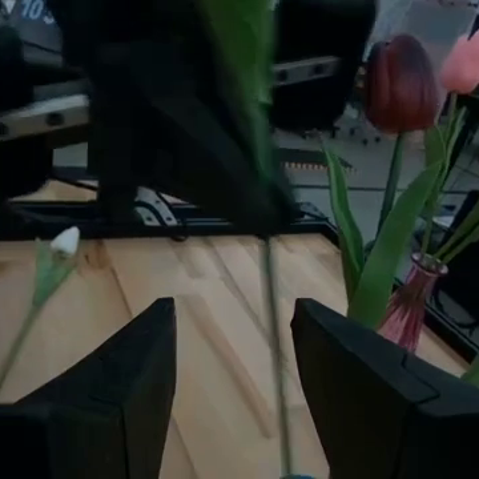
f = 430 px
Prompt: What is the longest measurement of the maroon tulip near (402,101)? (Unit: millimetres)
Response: around 43 mm

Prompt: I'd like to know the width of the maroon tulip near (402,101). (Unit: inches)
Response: around 1.2 in

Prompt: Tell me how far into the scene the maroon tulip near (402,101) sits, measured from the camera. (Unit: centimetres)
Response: around 19.1 cm

